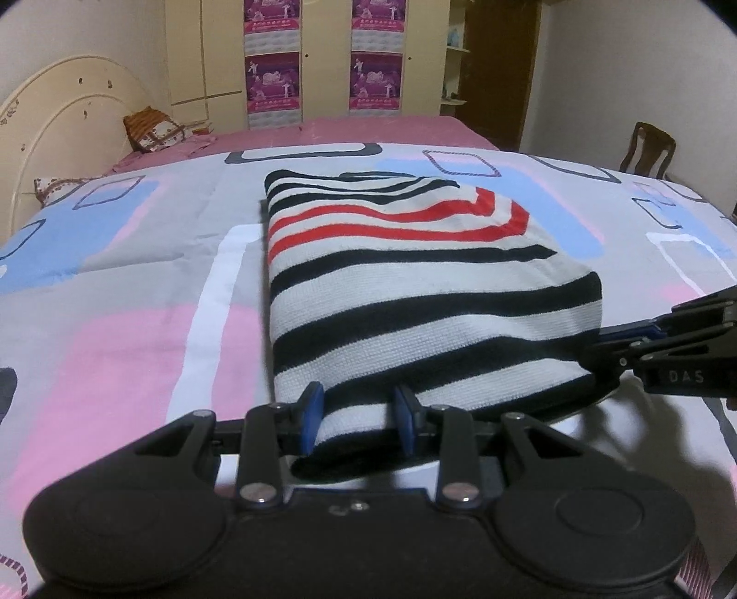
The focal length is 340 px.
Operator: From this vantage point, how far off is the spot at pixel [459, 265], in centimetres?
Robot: 20.3 centimetres
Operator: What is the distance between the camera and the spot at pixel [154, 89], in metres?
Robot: 1.575 metres
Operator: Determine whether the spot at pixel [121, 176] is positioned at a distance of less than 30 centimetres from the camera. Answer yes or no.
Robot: no
